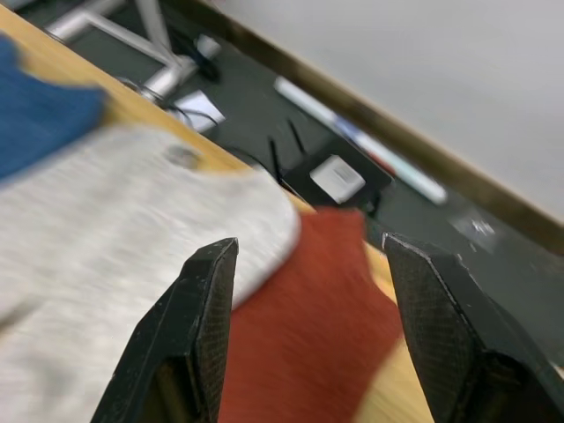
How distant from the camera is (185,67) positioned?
3.522ft

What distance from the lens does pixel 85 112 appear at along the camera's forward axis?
0.25 metres

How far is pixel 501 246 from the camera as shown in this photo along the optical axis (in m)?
0.90

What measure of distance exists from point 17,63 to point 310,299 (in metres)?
0.29

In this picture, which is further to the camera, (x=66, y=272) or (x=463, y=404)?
(x=66, y=272)

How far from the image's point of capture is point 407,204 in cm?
93.2

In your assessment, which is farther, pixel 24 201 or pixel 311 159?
pixel 311 159

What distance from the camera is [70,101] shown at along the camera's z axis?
0.25 metres

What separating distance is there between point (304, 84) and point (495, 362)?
1086mm

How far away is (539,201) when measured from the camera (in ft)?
2.75

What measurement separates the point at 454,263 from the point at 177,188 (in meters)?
0.17

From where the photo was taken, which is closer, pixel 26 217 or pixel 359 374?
pixel 359 374

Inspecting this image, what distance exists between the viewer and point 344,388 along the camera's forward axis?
0.548 ft

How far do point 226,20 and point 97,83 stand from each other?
98.0 cm

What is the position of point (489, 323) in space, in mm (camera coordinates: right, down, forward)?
(38, 21, 62)

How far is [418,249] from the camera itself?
8.5cm

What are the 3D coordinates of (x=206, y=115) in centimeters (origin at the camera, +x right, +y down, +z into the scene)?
(-22.2, -26.8, 100.5)

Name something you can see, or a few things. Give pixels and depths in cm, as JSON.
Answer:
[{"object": "light grey sock", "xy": [131, 219], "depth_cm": 20.7}]
